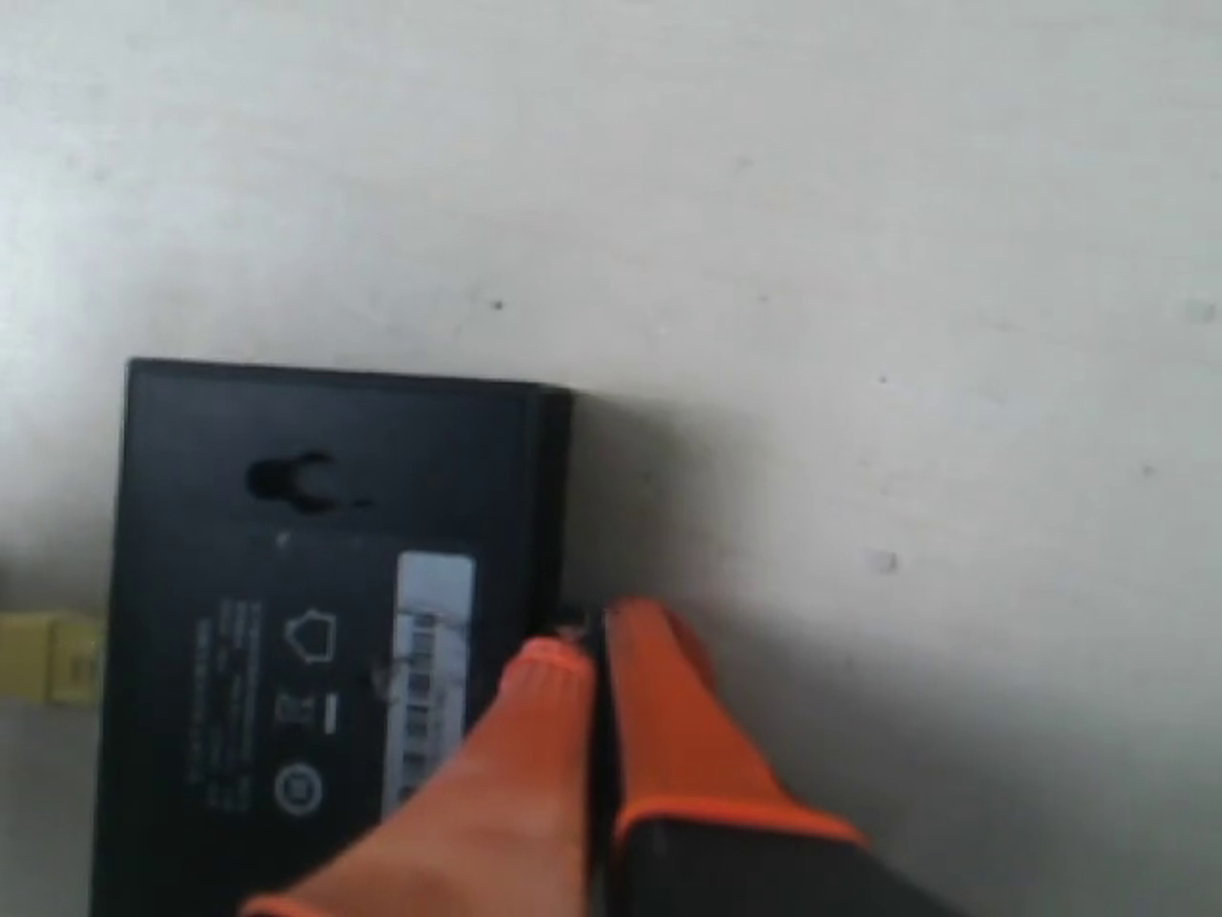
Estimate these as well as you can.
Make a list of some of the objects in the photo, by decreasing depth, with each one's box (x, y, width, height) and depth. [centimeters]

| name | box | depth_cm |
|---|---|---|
| yellow ethernet cable plug | [0, 611, 103, 96] | 13.9 |
| black network switch box | [92, 359, 481, 558] | 10.9 |

